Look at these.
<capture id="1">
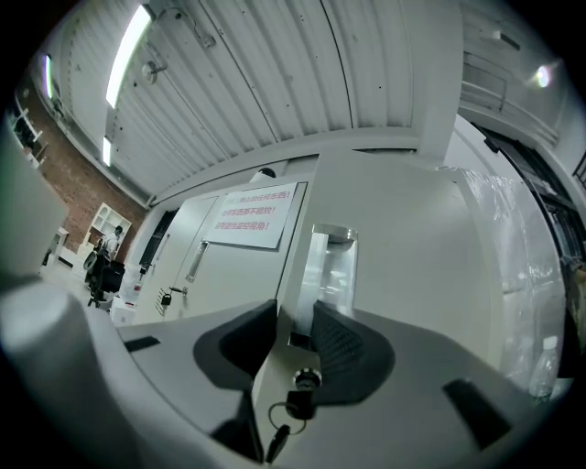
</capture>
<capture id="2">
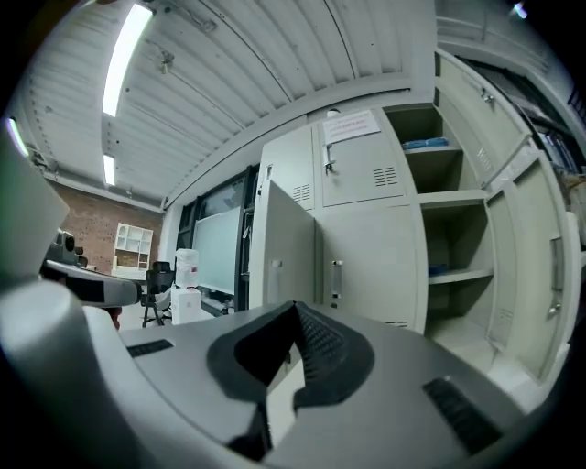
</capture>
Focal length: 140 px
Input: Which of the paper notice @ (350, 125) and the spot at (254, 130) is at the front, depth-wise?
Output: the paper notice @ (350, 125)
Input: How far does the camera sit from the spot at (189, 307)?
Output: approximately 1242 mm
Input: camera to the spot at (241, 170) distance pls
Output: approximately 2030 mm
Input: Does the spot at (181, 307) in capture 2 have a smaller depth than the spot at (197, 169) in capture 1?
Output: yes
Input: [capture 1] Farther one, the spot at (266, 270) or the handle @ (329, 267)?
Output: the spot at (266, 270)
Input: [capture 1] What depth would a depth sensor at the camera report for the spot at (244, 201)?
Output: approximately 319 mm
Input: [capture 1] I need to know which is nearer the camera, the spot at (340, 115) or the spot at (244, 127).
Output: the spot at (340, 115)
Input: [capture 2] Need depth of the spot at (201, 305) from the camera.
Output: approximately 2192 mm
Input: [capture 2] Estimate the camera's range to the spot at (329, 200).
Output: approximately 449 mm
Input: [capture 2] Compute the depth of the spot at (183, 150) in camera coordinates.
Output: approximately 1731 mm
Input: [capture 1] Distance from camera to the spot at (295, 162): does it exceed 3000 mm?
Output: no
